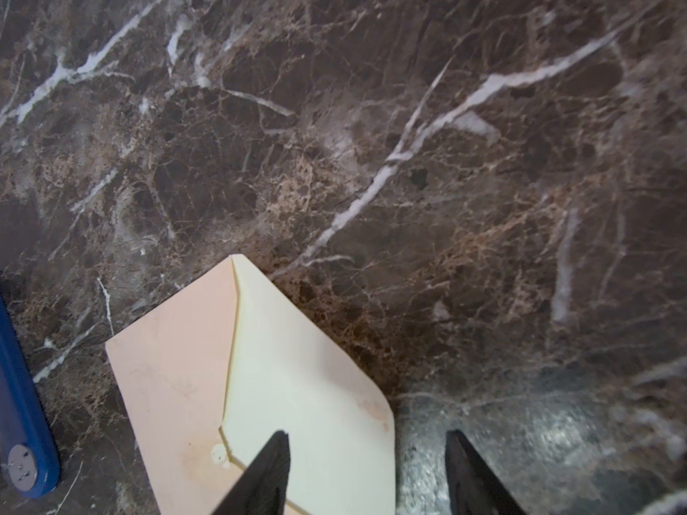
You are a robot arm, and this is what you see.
### If you stretched a string from the spot at pixel <323, 289> straight to the spot at pixel <170, 165>, how long would it be? Round it. Say it as you would aloud.
eleven centimetres

### Say the depth of the spot at pixel <271, 316>. Round it. Say it as you would aloud.
fifteen centimetres

### When you look at this photo, can you tell me which of the two, the spot at pixel <109, 205> or the spot at pixel <323, 289>, is positioned farther away from the camera that took it?
the spot at pixel <109, 205>

### Need the camera-distance difference: the spot at pixel <170, 165> minus the spot at pixel <642, 90>. Round it. Say it as you would aloud.
eight centimetres

### What depth does the camera see the spot at pixel <333, 234> at? Round it. Say it as you would aloud.
fourteen centimetres

